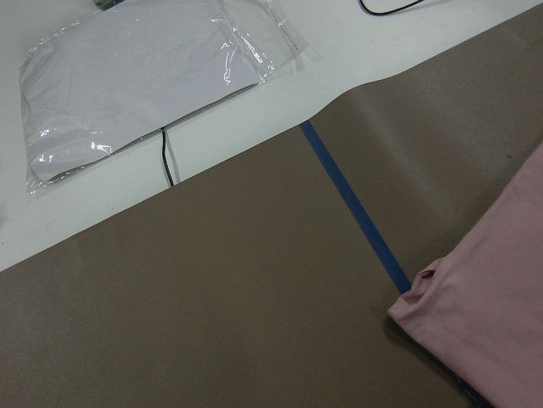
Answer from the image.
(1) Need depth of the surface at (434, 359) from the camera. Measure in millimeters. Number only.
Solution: 259
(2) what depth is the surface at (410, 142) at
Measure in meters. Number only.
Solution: 0.328
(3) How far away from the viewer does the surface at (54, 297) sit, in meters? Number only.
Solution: 0.347
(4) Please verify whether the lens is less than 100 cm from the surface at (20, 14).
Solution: yep
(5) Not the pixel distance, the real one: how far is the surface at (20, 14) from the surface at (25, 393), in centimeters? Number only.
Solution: 72.1
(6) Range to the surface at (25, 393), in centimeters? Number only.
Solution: 31.6
